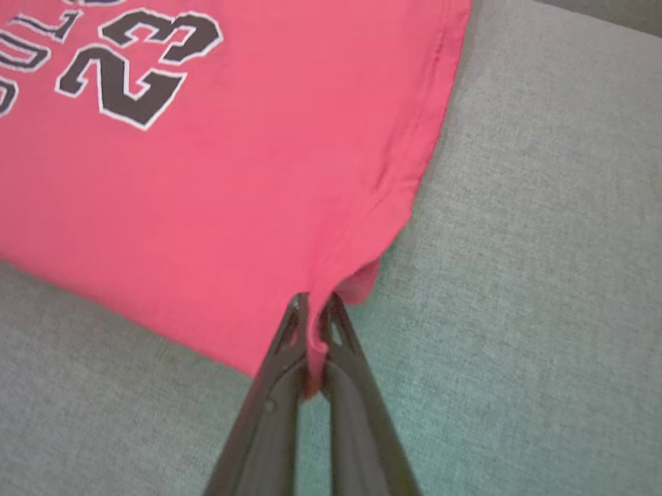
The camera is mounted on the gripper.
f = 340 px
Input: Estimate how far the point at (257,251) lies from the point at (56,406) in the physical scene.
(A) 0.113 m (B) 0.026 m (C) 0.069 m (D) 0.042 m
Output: A
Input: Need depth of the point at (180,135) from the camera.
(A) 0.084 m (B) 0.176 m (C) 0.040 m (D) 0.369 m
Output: B
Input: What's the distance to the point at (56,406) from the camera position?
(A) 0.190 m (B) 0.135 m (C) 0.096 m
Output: B
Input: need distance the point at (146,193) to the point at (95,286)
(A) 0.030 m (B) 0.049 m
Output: B
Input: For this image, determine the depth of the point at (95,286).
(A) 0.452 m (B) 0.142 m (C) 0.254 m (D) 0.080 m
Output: B
